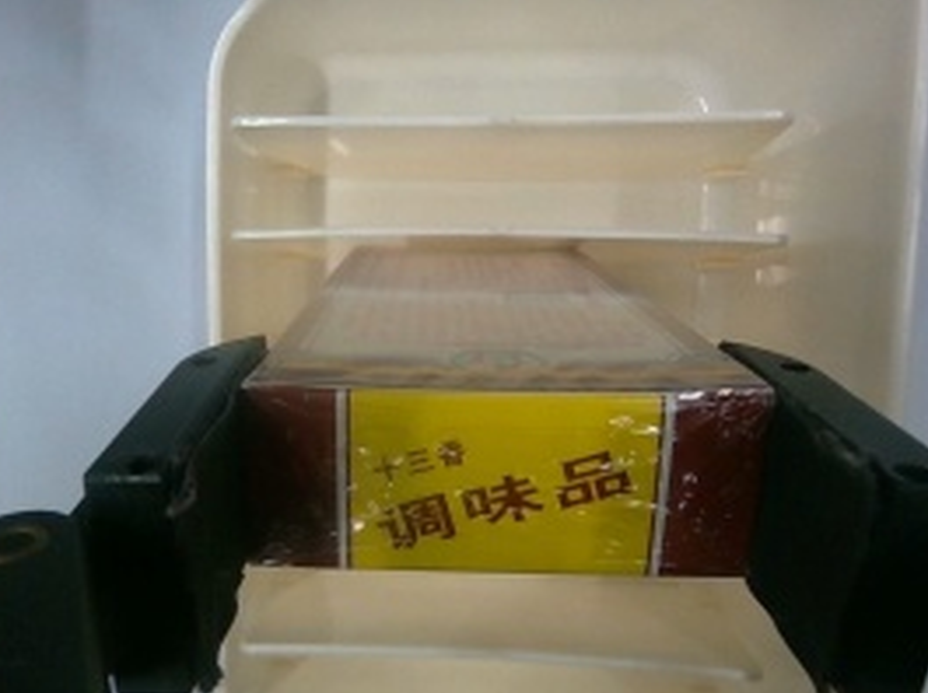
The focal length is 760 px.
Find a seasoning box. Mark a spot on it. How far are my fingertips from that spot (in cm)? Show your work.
Where the fingertips would meet: pixel (472, 404), depth ≈ 11.2 cm
Seasoning box: pixel (502, 467), depth ≈ 8.1 cm
Ahead = object depth - fingertip depth = 8.1 - 11.2 = -3.1 cm
Right of the fingertips ≈ 0.1 cm
Down from the fingertips ≈ 0.5 cm
Distance = sqrt(ahead^2 + right^2 + down^2) = sqrt((-3.1)^2 + 0.1^2 + 0.5^2) = 3.1 cm
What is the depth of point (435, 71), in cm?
22.3
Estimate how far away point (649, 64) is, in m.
0.219
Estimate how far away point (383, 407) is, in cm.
8.0
